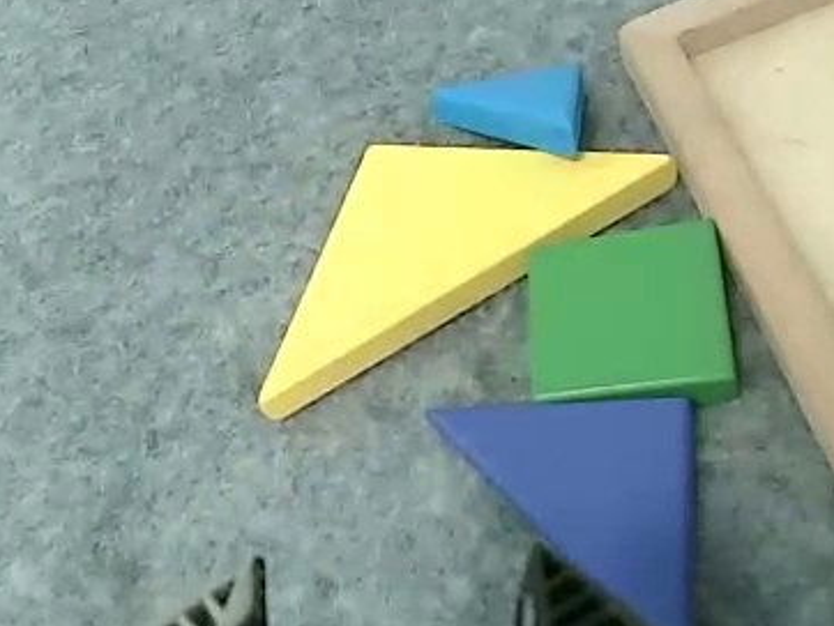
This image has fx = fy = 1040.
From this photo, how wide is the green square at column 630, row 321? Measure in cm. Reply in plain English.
A gripper closing on the green square at column 630, row 321 needs an opening of about 3.3 cm.
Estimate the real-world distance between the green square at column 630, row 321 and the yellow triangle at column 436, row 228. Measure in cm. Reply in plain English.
Measured point to point, the green square at column 630, row 321 and the yellow triangle at column 436, row 228 are 4.6 cm apart.
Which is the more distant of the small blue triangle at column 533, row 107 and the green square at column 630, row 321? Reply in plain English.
Comparing the small blue triangle at column 533, row 107 with the green square at column 630, row 321, the object at greater depth is the small blue triangle.
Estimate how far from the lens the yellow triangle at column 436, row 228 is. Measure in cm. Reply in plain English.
The yellow triangle at column 436, row 228 appears at a camera distance of 20.6 cm.
